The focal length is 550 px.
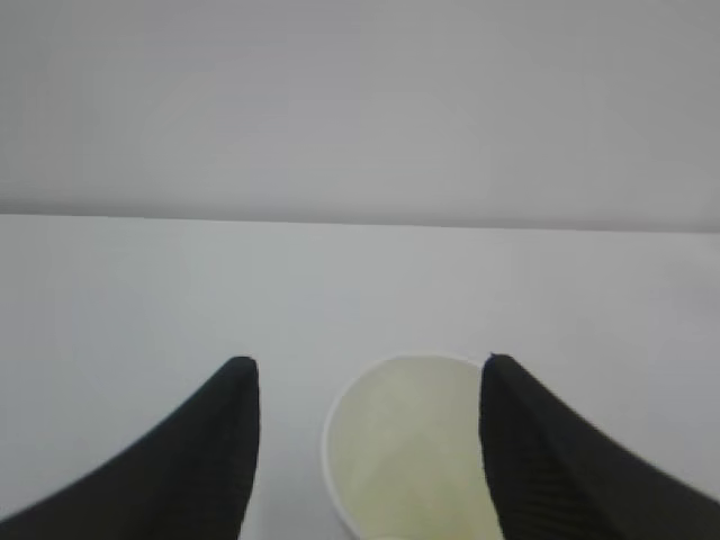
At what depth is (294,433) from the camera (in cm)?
31.3

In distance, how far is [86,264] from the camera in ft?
1.41

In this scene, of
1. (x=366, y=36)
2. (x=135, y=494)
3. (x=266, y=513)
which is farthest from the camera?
(x=366, y=36)

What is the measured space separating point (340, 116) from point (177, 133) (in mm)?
142

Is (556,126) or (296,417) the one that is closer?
(296,417)

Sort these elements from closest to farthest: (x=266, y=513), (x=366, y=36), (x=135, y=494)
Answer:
(x=135, y=494) → (x=266, y=513) → (x=366, y=36)

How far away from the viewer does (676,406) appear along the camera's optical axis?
0.36m

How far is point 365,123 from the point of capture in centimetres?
49.1

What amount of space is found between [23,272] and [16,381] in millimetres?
118

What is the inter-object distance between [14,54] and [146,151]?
0.12 meters

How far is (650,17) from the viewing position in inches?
18.02

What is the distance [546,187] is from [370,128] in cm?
18.6

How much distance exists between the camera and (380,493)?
24.7 cm

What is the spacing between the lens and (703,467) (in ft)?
1.05

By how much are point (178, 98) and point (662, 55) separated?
411 millimetres

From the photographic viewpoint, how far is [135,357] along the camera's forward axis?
0.35 metres

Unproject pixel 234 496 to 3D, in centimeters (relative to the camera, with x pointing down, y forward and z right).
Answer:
(4.3, 9.9, -2.2)

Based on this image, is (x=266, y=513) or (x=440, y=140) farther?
(x=440, y=140)

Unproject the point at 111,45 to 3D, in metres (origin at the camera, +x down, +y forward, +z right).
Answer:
(-0.161, 0.437, -0.194)

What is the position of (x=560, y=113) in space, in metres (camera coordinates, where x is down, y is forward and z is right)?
(-0.124, 0.500, 0.180)

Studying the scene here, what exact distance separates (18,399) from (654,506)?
340 millimetres

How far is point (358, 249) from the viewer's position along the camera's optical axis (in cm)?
48.7
